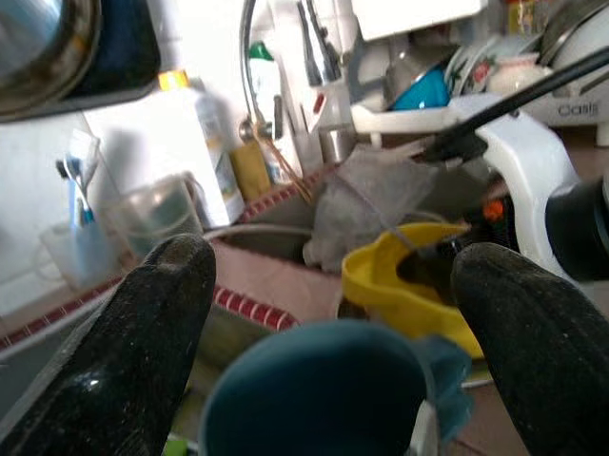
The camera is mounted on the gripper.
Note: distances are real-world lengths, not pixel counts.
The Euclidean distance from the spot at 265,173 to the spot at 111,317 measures 0.636 meters.
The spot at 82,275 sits 0.466 meters from the camera.
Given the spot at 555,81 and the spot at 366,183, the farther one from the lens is the spot at 366,183.
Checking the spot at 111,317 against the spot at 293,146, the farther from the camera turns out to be the spot at 293,146.
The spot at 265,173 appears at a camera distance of 0.687 meters.
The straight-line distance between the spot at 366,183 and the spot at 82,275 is 0.439 meters.
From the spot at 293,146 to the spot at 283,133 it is 0.034 meters.
